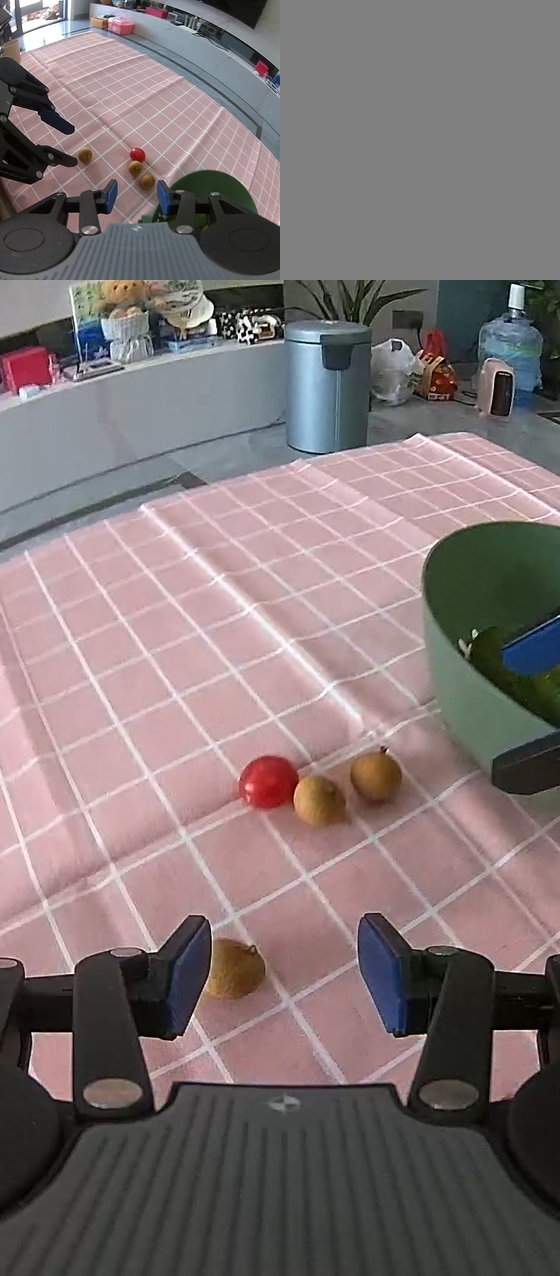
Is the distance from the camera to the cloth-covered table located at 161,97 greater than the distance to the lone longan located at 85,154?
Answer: yes
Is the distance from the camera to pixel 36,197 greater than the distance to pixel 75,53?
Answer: no
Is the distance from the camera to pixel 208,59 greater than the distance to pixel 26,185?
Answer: yes
